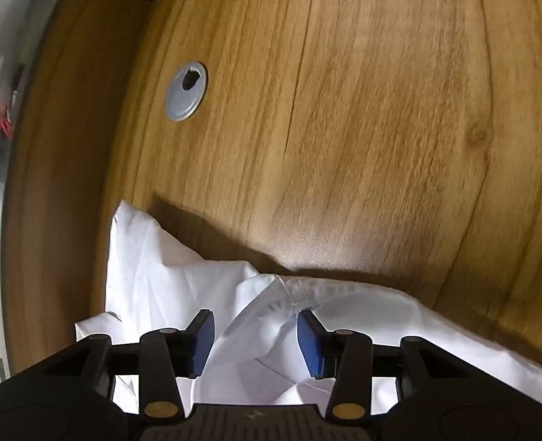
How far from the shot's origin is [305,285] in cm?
14.8

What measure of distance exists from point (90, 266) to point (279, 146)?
0.295 meters

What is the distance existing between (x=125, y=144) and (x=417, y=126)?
29.6 cm

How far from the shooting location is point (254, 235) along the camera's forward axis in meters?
0.199

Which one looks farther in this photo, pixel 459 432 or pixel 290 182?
pixel 290 182

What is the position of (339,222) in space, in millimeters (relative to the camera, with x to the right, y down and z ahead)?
(35, 1, 163)

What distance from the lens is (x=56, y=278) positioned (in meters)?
0.316

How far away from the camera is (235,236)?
20.9 centimetres

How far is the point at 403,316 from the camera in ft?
0.422

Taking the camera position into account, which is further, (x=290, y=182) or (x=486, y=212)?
(x=290, y=182)

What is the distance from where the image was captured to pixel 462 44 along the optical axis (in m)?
0.122

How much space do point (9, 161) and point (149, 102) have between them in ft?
0.561

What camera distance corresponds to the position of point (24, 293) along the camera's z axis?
285 millimetres

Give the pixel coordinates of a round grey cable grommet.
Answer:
[185, 91]

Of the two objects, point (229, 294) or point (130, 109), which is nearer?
point (229, 294)

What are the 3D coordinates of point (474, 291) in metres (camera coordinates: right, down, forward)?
(0.092, 0.030, 0.121)

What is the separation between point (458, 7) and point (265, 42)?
0.430 feet

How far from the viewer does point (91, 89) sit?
0.304 m
